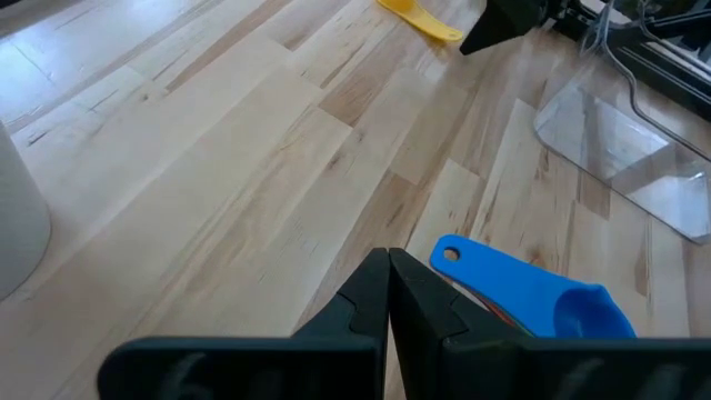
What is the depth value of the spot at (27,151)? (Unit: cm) Estimated at 23.1 centimeters.
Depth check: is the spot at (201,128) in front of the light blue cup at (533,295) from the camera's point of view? No
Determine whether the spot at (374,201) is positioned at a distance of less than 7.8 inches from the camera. No
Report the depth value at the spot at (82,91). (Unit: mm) It's roughly 262 millimeters from the lens.
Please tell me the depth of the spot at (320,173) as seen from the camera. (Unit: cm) Maybe 29.0 centimeters.
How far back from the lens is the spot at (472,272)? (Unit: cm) Its depth is about 21.5 centimeters.
